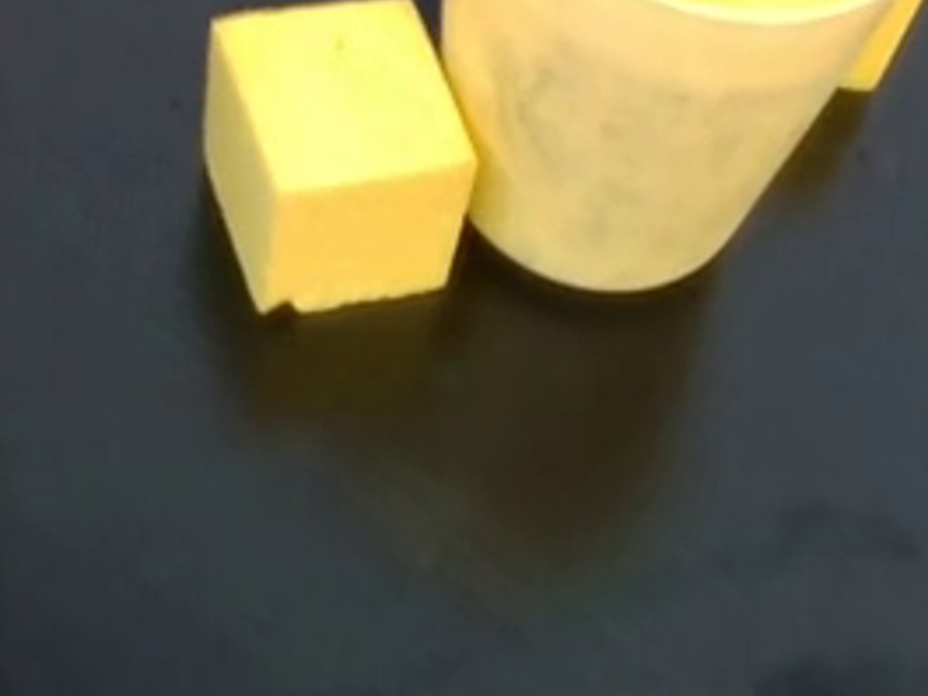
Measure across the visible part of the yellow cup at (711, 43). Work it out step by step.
Actual span ≈ 7.4 cm
Opposite edges: (442, 43), (866, 43)
Span in pixels = 866 - 442 = 424 px
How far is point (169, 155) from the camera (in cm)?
38.6
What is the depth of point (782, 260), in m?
0.412
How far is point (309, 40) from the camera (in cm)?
36.4
